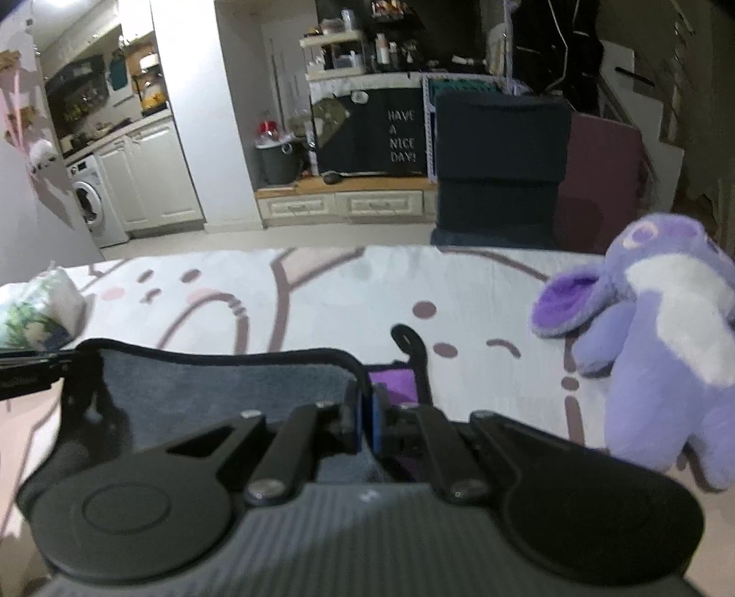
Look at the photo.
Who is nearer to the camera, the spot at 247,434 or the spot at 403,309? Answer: the spot at 247,434
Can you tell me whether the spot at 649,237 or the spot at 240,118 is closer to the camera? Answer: the spot at 649,237
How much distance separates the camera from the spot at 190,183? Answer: 192.6 cm
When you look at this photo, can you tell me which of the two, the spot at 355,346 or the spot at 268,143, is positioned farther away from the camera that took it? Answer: the spot at 268,143
